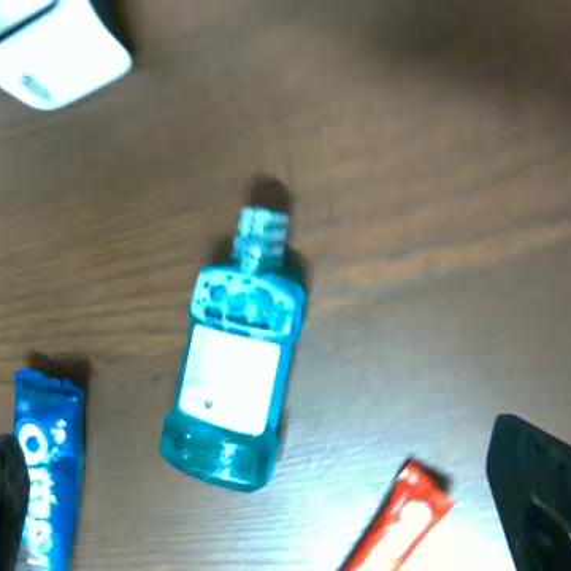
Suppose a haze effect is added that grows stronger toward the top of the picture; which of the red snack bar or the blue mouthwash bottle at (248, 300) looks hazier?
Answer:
The blue mouthwash bottle
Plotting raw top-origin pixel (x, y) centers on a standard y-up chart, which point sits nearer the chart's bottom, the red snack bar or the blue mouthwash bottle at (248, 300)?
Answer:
The blue mouthwash bottle
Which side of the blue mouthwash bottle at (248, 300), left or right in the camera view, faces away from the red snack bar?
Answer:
Left
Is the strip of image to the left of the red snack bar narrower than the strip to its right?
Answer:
No
